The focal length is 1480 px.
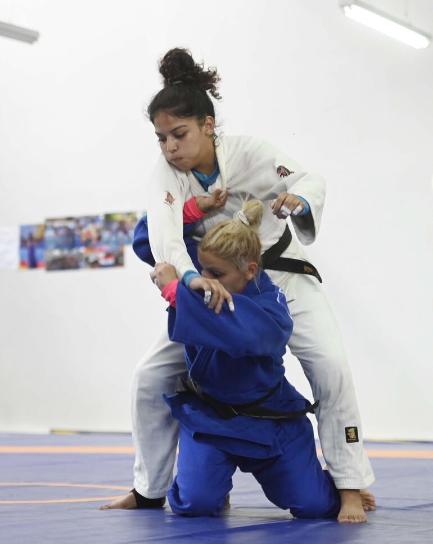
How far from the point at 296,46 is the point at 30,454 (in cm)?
530

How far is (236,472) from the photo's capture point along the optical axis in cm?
778

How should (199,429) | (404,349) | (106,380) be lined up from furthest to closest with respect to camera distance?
(106,380) > (404,349) > (199,429)

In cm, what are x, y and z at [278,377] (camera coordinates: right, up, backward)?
(19, -34, -467)

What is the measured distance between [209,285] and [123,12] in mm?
11354

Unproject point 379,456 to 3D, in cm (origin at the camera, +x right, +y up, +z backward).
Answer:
(104, -117, -941)

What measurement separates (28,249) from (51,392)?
1.61 m

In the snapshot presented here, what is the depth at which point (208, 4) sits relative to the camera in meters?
14.2

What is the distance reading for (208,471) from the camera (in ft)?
15.2

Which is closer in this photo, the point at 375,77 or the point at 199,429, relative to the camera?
the point at 199,429

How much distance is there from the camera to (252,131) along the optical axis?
44.8 feet

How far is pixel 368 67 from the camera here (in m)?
12.7

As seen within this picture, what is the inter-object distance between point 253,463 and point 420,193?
777 centimetres

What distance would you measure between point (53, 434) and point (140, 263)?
6.11 feet

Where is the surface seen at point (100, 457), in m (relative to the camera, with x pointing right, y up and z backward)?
(-0.73, -1.16, -9.25)

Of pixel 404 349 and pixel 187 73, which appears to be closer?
pixel 187 73

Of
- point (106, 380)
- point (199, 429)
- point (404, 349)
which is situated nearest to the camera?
point (199, 429)

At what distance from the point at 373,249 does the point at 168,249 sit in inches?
318

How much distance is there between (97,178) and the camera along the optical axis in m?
15.0

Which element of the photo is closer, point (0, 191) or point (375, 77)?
point (375, 77)

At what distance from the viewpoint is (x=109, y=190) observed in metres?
14.9

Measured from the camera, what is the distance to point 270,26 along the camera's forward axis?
44.4ft

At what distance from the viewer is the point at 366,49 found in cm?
1280
